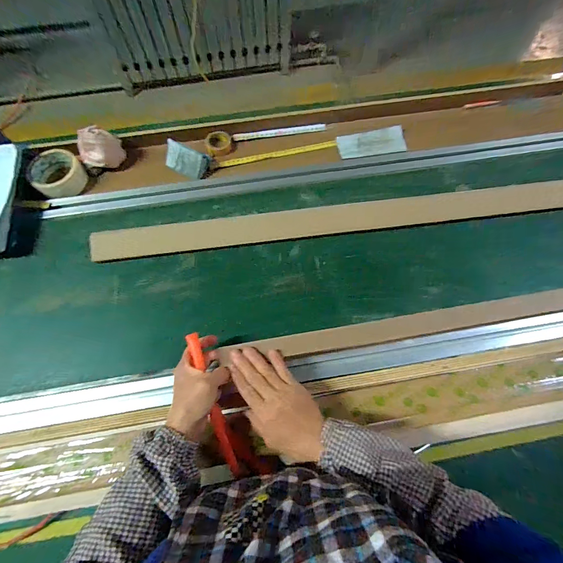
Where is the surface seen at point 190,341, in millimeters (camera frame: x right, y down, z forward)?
(-122, 80, 409)

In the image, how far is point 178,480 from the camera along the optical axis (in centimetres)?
32.8

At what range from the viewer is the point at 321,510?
244 millimetres

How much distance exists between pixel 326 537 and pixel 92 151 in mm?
690

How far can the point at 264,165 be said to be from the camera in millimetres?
634

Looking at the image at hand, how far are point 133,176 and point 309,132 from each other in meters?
0.40

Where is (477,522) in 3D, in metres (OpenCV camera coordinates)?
(0.184, 0.225, 0.286)

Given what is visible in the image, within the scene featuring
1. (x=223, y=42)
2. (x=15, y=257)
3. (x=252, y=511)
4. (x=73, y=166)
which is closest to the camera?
(x=252, y=511)

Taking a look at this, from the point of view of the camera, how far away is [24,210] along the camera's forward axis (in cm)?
55.1

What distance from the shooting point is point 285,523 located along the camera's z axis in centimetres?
23.7

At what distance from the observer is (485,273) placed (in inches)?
21.32

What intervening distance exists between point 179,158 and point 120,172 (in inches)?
5.19

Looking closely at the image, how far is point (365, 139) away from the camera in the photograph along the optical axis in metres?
0.66

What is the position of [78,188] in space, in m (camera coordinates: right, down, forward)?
(-0.418, -0.191, 0.628)

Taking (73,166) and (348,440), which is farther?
(73,166)

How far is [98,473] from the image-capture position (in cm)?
42.8

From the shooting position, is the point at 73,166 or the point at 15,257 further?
the point at 73,166

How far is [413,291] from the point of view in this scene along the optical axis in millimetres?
538

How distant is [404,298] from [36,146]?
0.73 metres

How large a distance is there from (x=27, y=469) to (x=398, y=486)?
19.84 inches

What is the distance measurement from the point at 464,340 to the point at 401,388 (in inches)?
5.30

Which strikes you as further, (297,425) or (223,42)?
(223,42)

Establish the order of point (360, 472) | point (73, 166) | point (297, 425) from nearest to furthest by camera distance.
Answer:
1. point (360, 472)
2. point (297, 425)
3. point (73, 166)
